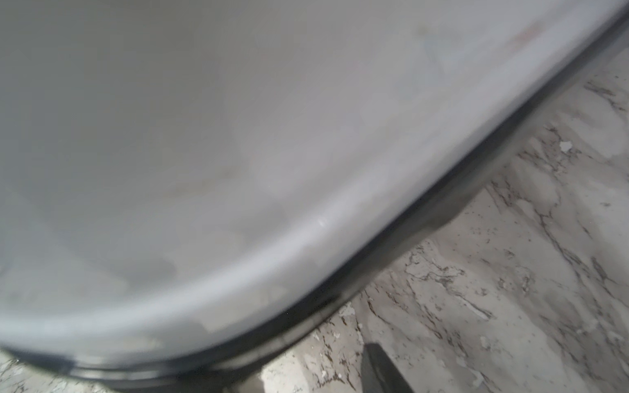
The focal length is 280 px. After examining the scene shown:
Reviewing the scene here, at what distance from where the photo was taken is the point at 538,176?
0.722ft

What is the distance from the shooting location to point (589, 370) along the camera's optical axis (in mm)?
160

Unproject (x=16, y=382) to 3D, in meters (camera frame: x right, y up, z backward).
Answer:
(-0.191, -0.112, -0.161)

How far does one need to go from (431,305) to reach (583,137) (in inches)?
7.31

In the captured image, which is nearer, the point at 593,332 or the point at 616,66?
the point at 593,332

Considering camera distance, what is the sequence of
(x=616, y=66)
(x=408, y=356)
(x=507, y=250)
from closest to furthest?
(x=408, y=356), (x=507, y=250), (x=616, y=66)

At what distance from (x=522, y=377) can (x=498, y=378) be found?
0.042 feet

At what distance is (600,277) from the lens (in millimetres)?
184

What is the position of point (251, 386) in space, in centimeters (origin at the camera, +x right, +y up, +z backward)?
(-3.7, -10.4, -15.8)

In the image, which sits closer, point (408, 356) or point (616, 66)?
point (408, 356)

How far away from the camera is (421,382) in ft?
0.519

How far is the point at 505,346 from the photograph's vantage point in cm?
16.6

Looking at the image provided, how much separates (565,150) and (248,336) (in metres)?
0.267

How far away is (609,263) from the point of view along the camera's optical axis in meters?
0.188

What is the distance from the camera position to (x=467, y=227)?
7.96 inches

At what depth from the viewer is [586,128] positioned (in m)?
0.240

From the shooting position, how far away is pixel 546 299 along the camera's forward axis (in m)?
0.178

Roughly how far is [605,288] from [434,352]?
11.3cm

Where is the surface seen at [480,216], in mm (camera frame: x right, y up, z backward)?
(117, -13, -206)

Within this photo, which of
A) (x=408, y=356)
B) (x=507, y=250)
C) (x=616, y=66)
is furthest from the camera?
(x=616, y=66)

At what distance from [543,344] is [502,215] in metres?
0.077

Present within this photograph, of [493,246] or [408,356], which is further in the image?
[493,246]

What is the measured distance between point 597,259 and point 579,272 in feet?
0.053
